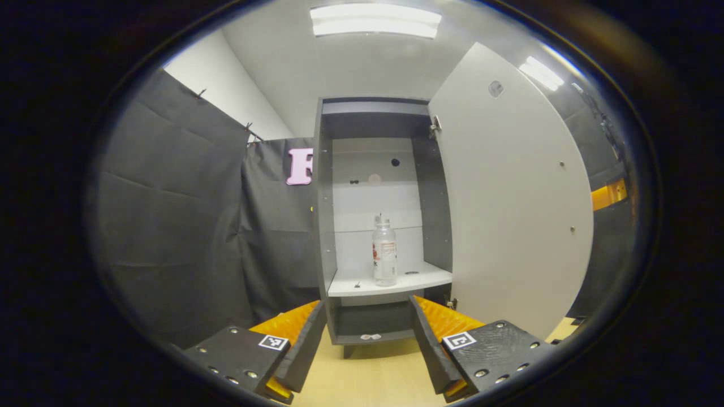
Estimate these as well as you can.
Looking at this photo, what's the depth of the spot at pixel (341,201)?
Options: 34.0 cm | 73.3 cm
73.3 cm
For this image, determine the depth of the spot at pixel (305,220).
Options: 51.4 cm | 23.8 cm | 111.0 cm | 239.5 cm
111.0 cm
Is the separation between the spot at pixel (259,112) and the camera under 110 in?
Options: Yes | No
Yes
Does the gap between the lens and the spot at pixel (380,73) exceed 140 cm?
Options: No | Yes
Yes
